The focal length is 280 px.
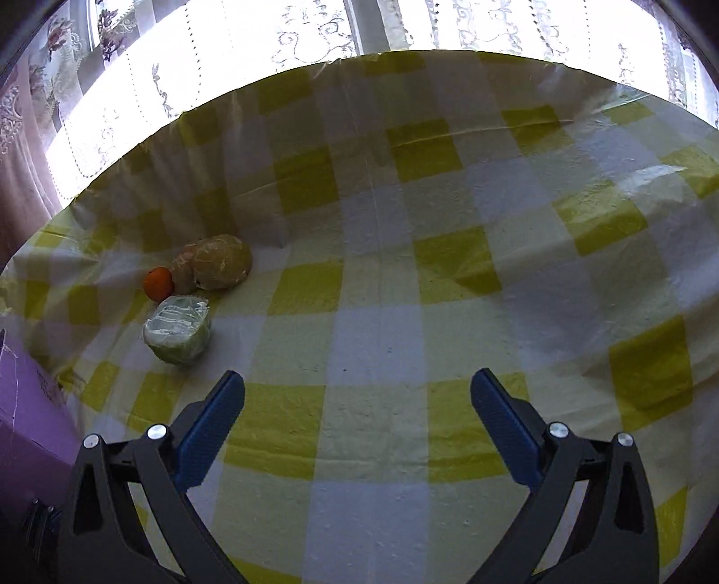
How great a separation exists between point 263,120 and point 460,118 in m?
0.190

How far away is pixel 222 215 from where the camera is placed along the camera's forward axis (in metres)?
0.266

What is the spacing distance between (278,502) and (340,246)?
196 mm

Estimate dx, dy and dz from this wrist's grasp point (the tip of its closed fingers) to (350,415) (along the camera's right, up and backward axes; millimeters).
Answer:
(-6, -27, -10)

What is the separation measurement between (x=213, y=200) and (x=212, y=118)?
9.5cm

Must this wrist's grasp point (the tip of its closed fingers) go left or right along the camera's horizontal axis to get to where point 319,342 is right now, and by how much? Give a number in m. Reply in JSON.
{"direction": "left", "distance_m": 0.027}

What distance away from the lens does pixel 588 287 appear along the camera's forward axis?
12.3 cm

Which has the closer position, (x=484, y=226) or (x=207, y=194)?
(x=484, y=226)

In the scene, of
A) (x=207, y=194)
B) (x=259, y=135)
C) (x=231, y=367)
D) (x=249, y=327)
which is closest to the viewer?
(x=231, y=367)

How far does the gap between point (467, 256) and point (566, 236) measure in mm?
74

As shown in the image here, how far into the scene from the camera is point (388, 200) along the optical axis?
225 mm

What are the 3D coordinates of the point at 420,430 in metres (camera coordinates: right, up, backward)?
(0.031, -0.067, -0.126)

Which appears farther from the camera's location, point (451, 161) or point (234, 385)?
point (451, 161)

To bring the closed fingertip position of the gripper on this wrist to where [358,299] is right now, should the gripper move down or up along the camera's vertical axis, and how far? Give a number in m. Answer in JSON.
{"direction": "up", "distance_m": 0.034}

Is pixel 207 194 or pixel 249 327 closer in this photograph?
pixel 249 327

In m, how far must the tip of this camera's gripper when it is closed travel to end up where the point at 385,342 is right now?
0.042

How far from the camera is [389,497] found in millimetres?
104

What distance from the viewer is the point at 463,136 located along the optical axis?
205mm

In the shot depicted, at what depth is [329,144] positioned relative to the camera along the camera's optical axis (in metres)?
0.231

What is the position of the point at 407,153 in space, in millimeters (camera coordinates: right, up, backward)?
(43, 126, -220)

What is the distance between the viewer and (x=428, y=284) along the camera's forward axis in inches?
7.53

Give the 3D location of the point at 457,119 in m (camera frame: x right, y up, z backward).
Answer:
(0.090, 0.160, -0.203)

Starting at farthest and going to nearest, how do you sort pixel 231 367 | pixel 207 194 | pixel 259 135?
pixel 207 194 > pixel 259 135 > pixel 231 367

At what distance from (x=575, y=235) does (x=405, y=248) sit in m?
0.128

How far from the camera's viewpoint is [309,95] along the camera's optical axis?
0.212m

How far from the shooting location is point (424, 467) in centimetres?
11.2

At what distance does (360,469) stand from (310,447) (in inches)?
1.16
